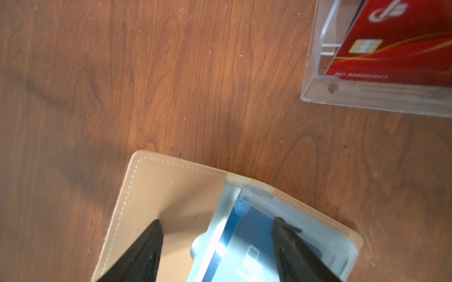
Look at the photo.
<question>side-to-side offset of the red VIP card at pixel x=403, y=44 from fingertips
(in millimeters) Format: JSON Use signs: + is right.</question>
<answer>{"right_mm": 87}</answer>
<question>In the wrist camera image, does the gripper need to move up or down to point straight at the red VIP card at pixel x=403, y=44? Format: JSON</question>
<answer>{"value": "up"}</answer>
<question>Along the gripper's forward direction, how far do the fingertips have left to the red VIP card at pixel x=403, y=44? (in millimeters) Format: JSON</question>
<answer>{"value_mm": 23}</answer>
